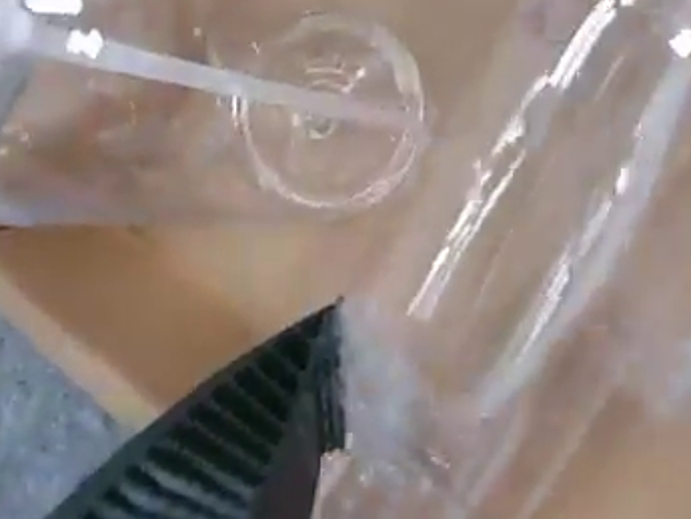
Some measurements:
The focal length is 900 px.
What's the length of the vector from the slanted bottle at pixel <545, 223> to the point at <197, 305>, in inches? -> 2.5 inches
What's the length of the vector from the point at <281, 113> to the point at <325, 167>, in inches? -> 0.5 inches
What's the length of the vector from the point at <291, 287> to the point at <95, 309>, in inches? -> 1.4 inches
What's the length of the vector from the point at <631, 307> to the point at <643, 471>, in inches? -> 1.0 inches
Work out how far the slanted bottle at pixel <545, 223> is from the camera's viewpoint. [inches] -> 5.7 inches
